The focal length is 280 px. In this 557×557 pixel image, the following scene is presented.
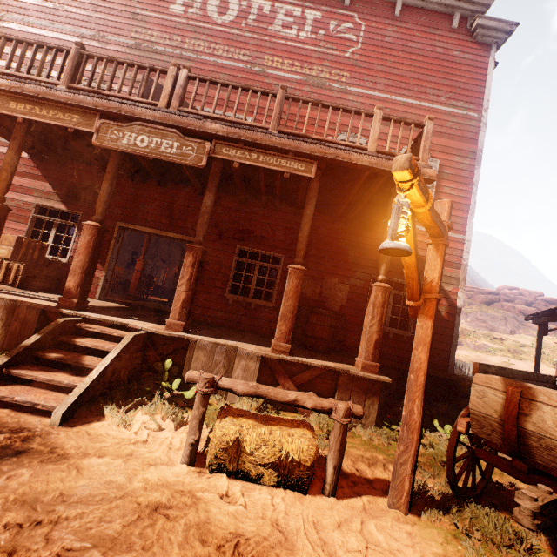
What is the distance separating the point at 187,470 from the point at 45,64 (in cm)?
1212

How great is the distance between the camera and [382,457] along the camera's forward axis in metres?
4.02

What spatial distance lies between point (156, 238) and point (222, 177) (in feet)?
47.1

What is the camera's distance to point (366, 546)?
230 centimetres

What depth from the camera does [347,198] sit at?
6.53 metres

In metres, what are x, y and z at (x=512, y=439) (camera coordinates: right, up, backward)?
(2.08, -1.44, -2.48)

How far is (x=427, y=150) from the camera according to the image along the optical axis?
17.1ft

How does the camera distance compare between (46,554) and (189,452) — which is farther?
(189,452)

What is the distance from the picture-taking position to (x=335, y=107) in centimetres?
531

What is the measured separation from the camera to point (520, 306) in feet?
144

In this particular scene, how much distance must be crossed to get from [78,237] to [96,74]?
5.17 metres

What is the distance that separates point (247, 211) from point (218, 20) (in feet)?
21.1

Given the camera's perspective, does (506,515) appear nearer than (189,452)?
No

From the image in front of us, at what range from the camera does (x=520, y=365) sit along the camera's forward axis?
23.4m

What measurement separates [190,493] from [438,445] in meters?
4.17

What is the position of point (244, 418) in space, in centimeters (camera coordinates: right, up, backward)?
(-37, -155, -309)

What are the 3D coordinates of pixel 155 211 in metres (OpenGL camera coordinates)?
(-3.62, 1.98, -8.18)

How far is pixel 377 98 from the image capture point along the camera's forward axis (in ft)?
28.7

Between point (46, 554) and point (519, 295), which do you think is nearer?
point (46, 554)

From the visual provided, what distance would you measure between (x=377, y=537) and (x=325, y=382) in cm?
276

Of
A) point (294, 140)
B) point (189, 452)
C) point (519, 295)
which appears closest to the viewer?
point (189, 452)

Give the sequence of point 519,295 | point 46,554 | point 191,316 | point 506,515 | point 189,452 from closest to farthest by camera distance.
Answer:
point 46,554 < point 189,452 < point 506,515 < point 191,316 < point 519,295

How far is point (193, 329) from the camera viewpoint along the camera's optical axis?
5918 mm
